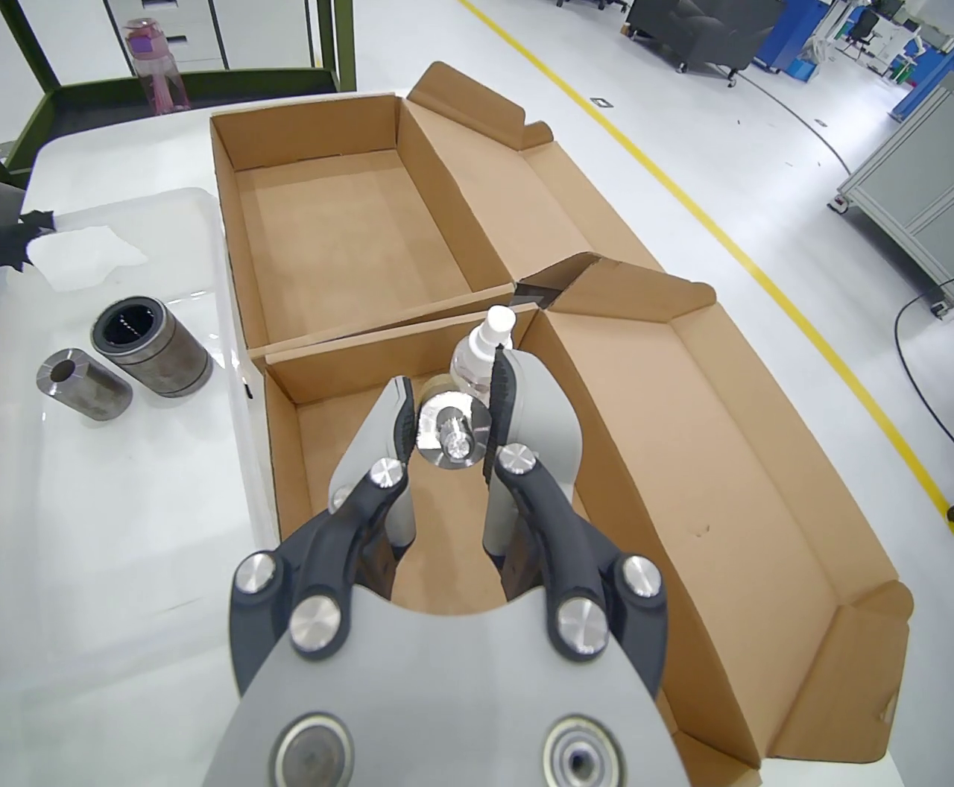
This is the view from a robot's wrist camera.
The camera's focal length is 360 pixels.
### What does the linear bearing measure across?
The linear bearing is approximately 5.3 centimetres in width.

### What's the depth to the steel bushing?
Along the camera's viewing axis, the steel bushing is 24.2 centimetres out.

